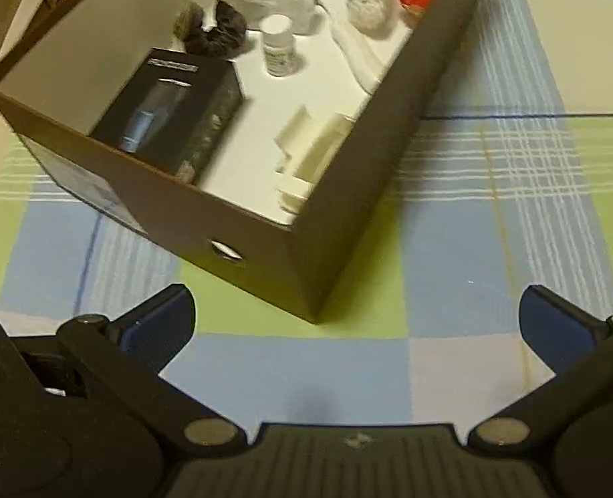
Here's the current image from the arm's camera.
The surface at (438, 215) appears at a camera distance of 13.1 in.
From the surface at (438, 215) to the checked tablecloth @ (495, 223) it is 1.6 in.
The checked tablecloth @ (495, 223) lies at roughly 12.8 in from the camera.
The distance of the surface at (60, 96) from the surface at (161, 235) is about 5.6 in.
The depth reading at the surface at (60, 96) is 13.1 in.
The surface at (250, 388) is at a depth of 11.4 in.
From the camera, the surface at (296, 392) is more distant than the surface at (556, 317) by 6.9 in.
